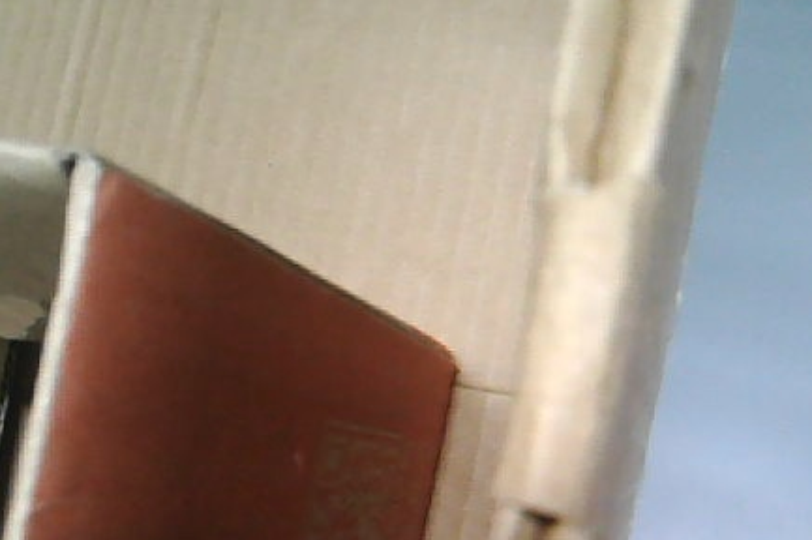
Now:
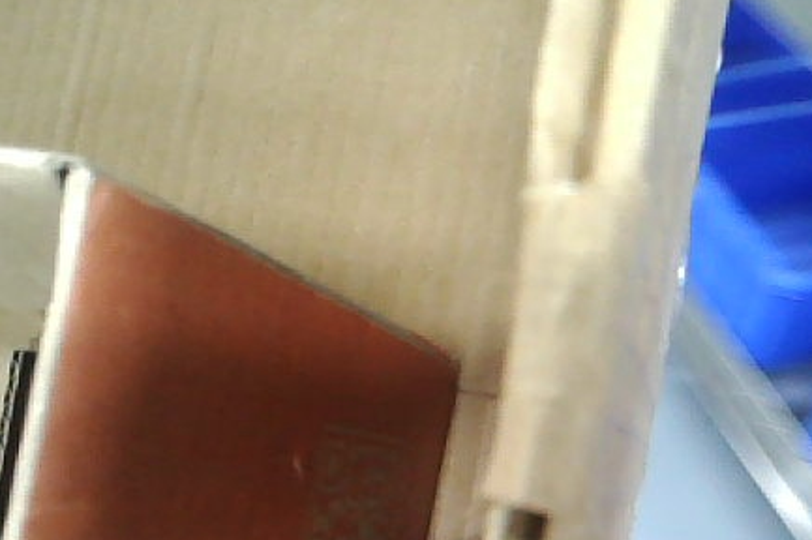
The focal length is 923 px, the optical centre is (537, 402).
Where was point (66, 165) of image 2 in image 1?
[73, 157]
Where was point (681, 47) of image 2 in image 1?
[701, 50]
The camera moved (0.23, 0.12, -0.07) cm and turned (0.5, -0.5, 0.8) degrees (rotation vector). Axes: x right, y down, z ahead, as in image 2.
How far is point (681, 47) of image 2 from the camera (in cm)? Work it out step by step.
In image 1: (701, 50)
Lens distortion: small
Without the rotation = (701, 50) rotated by (-0.5, 0.5, -0.8) degrees = (704, 56)
Disparity in x = 704 - 681 = 23 px
Pixels from centre = 704 - 537 = 167 px
Depth = (focal length * move right - pixels from centre * move ahead) / disparity = (923 * 0.23 - 167 * (-0.07)) / 23 = (212.29 - (-11.69)) / 23 = 223.98 / 23 = 9.7 cm
